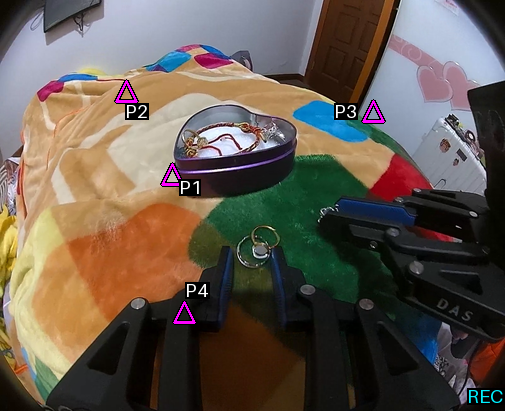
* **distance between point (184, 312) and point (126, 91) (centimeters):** 30.0
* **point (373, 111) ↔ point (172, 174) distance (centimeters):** 122.5
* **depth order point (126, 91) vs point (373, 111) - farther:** point (373, 111)
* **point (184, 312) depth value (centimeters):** 6.2
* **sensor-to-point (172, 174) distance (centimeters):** 15.7
